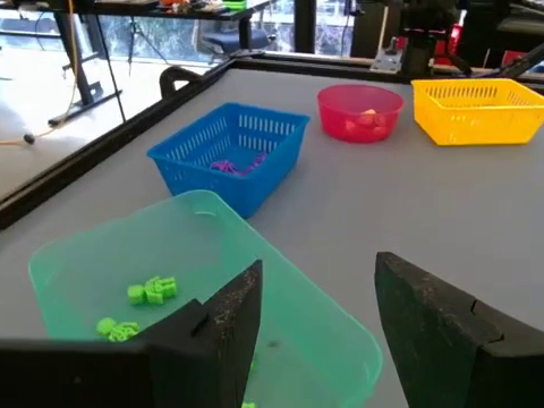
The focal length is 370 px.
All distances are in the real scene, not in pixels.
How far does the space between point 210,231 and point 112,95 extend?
9.839 ft

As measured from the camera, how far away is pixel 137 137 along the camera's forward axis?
19.92 inches

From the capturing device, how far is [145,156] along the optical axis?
46.1cm

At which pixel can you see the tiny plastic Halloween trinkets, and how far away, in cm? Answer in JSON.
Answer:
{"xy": [150, 291], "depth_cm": 26.5}

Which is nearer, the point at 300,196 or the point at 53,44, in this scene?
the point at 300,196

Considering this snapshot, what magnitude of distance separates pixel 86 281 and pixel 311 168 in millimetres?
266

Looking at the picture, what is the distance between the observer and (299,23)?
7.232 feet

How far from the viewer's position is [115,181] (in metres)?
0.41

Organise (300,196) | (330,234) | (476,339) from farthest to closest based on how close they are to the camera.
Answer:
1. (300,196)
2. (330,234)
3. (476,339)

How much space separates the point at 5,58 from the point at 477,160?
4374mm

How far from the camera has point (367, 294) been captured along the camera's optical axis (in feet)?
0.91

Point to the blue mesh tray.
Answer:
(196,170)

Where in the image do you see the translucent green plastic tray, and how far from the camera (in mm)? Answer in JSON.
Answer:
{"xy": [215, 204], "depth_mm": 271}

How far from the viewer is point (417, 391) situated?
0.259ft

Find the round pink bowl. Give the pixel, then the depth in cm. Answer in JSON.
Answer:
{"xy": [338, 119], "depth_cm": 47.4}

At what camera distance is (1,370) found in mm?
36

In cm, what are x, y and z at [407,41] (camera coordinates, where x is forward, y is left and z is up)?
(66.2, -24.6, 29.6)

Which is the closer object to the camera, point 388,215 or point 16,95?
point 388,215

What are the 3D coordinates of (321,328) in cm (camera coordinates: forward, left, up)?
(20.7, -2.8, -7.1)

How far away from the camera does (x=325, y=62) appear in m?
0.76

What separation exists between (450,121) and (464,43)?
67.6cm
